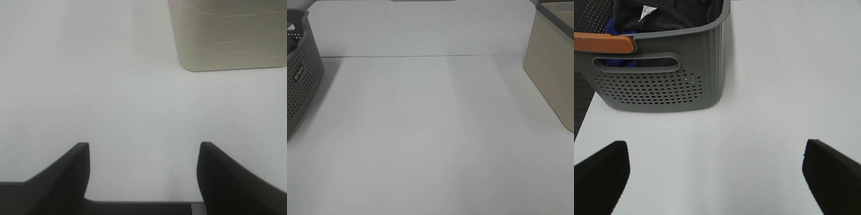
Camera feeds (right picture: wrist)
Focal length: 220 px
from the fingertips, is the towel at pixel 677,15 under 600 mm away
Yes or no?
=> Yes.
my fingertips and the white sewn-in tag at pixel 646,11, less than 200 mm apart? Yes or no?
=> No.
